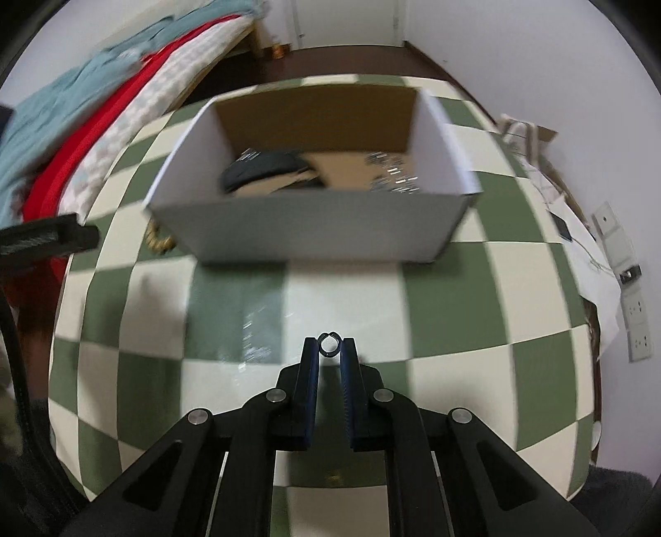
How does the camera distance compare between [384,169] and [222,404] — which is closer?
[222,404]

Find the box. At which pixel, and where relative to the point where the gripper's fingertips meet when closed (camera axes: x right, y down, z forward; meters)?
[314, 231], offset (-0.009, -0.064, 0.011)

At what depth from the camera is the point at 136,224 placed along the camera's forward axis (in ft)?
0.675

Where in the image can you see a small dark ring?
(329, 344)

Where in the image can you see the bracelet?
(159, 242)

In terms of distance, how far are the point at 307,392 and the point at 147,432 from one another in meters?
0.160

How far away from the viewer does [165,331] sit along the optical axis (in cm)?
16.0

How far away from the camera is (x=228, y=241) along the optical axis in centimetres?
14.9

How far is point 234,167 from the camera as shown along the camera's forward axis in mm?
146

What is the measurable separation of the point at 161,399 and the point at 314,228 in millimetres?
161

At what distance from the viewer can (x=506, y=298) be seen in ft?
0.503

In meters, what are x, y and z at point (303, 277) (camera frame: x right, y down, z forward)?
(-0.018, -0.002, 0.169)

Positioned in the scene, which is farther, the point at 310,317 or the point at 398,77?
the point at 398,77

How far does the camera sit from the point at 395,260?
168 millimetres

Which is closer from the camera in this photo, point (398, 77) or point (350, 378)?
point (350, 378)

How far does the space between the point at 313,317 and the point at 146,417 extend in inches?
6.01

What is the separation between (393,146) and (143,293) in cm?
25.6

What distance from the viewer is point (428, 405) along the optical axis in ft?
0.434

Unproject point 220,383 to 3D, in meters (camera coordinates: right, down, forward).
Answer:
(-0.070, 0.066, 0.145)

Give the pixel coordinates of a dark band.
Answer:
[265, 172]

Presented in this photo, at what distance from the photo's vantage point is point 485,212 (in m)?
0.183
